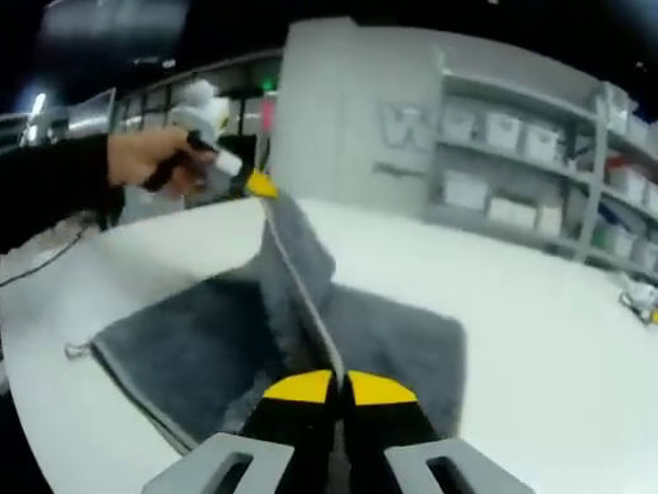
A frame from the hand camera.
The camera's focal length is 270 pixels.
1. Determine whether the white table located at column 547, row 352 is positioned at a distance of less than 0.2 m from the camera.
no
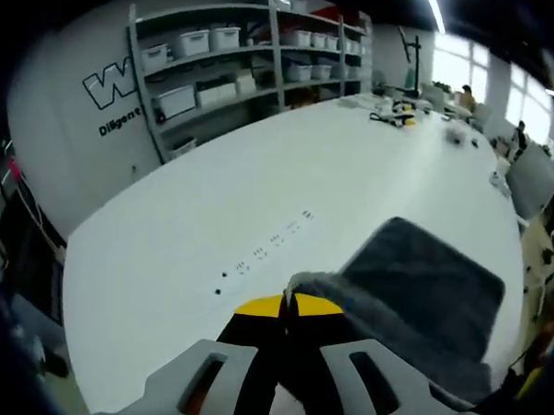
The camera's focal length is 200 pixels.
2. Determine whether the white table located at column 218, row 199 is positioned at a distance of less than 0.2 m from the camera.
no
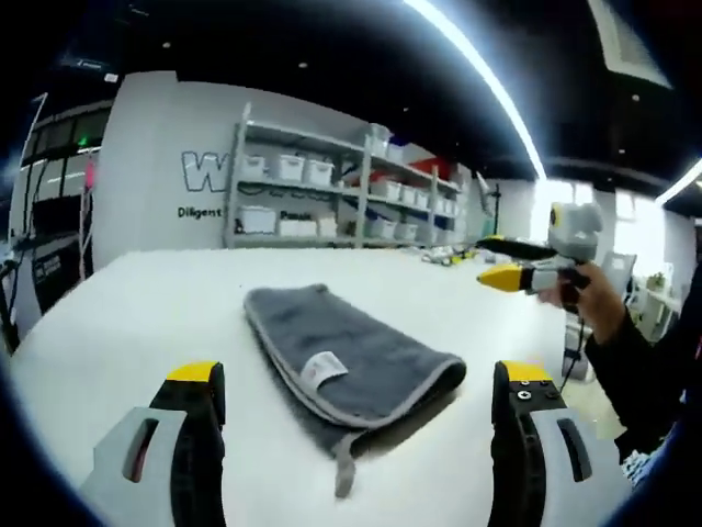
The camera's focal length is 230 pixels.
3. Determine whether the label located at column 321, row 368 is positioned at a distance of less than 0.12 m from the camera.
no
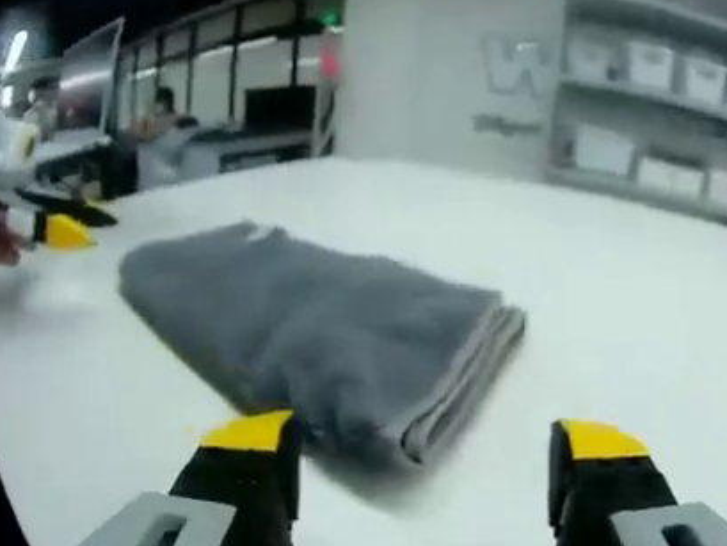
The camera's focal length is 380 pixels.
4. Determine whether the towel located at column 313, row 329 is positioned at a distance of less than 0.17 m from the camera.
no
